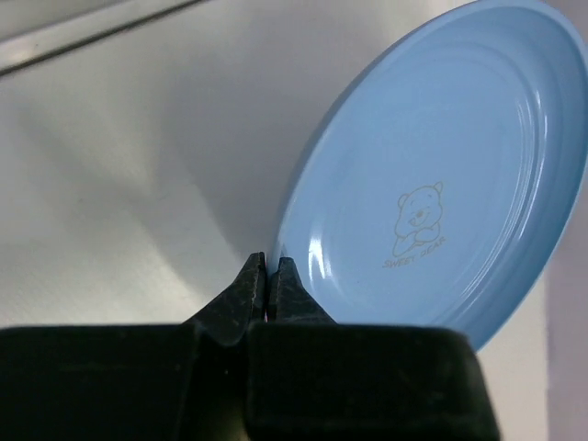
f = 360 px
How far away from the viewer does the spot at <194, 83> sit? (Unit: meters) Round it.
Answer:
I'd estimate 0.17 m.
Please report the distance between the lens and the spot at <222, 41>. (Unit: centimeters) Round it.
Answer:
I'd estimate 18 cm.
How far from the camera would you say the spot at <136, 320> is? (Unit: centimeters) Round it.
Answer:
Somewhere near 18 cm.
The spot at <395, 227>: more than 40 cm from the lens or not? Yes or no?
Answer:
No.
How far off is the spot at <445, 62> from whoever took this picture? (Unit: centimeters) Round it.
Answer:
14 cm from the camera.
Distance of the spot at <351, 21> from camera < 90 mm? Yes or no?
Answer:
No.
